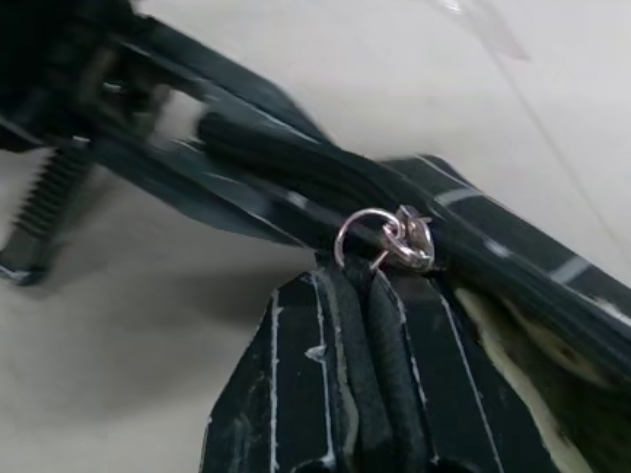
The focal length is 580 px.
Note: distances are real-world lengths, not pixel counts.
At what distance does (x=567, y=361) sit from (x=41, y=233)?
0.125 m

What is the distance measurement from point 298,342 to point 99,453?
0.094 metres

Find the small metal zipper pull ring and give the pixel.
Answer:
(389, 236)

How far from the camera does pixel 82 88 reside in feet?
0.359

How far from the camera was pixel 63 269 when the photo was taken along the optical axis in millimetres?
159

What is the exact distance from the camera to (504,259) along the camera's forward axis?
9.6cm

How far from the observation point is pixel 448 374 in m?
0.066

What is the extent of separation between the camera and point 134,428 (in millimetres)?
143

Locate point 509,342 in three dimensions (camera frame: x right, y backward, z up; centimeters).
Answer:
(3.0, -9.2, -1.7)

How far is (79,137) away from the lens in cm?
11.7

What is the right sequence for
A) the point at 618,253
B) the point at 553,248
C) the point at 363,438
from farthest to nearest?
1. the point at 618,253
2. the point at 553,248
3. the point at 363,438

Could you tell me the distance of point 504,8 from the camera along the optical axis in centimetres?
30.0

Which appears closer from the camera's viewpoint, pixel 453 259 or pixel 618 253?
pixel 453 259

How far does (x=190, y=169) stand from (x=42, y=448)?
0.257 ft

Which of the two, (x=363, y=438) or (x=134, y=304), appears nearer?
(x=363, y=438)

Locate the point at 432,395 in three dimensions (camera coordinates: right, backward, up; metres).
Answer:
(0.013, -0.063, -0.017)

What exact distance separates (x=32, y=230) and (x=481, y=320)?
0.114m

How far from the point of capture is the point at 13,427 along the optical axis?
0.136 m
